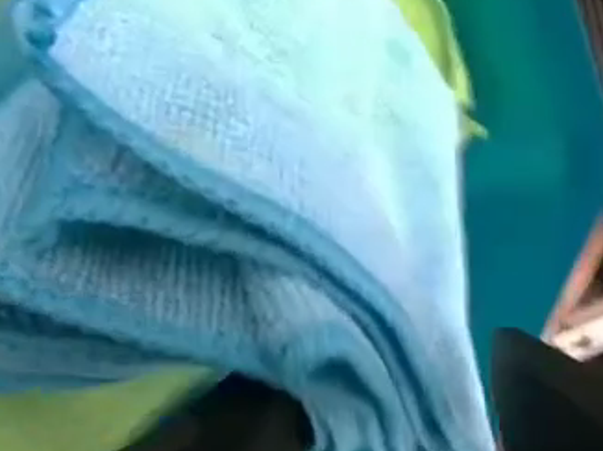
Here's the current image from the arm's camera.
(1) what in-plane offset gets the end effector aligned with the towel at (117,226) in the wrist cam view
Measure in cm. Reply in plain English.
Solution: To face the towel at (117,226) head-on, the hand should translate 4.4 centimetres to the left and 2.8 centimetres up.
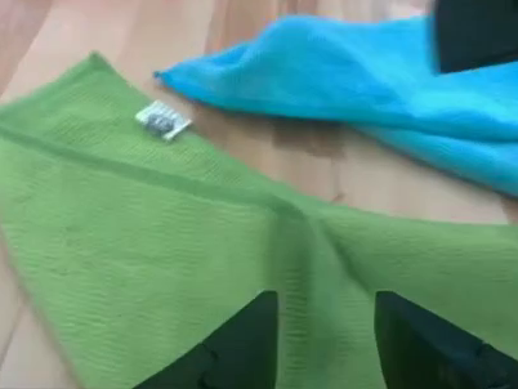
(2) what in-plane offset gets the end effector aligned with the small white label in the wrist cam view
Measure in cm. Reply in plain English.
Solution: To face the small white label head-on, the hand should translate 7.3 centimetres to the left and 3.8 centimetres up.
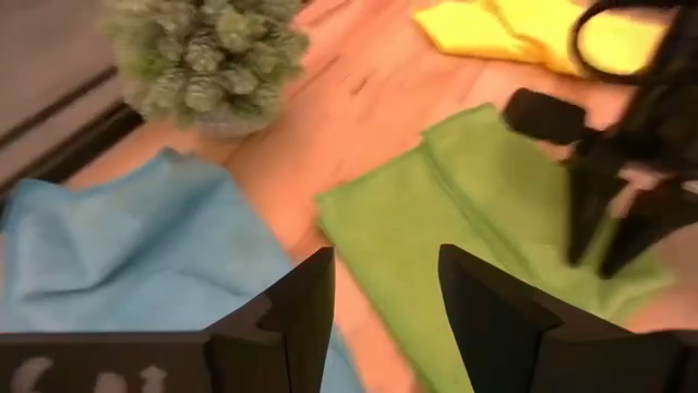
(3) what in-plane offset gets the end effector aligned with the yellow towel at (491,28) in the wrist cam view
Measure in cm. Reply in plain English.
Solution: To face the yellow towel head-on, the hand should translate 15.5 centimetres to the right and 10.5 centimetres up.
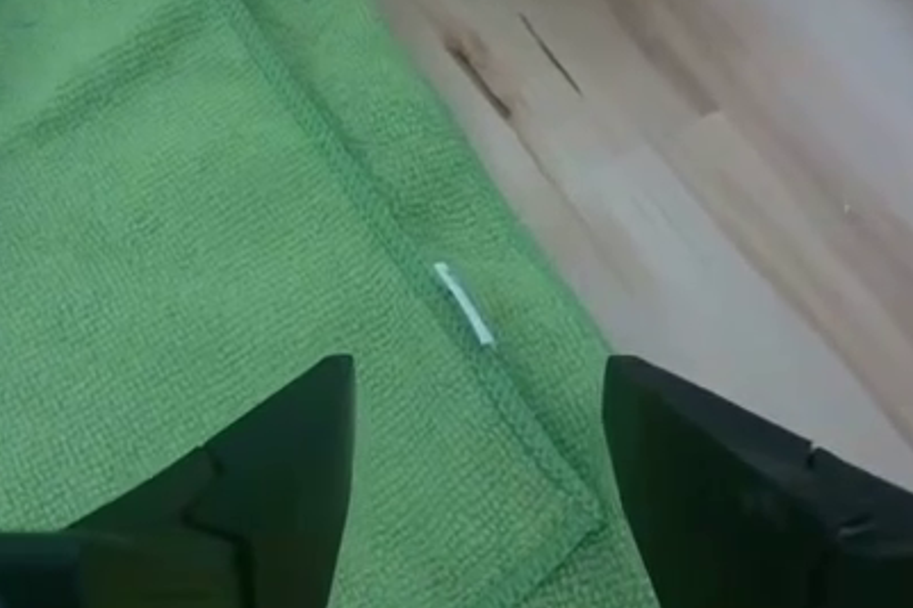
(4) what in-plane offset gets the end effector aligned with the cloth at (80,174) in the wrist cam view
Measure in cm. Reply in plain English.
Solution: To face the cloth head-on, the hand should translate 8.9 centimetres to the left and 1.2 centimetres up.
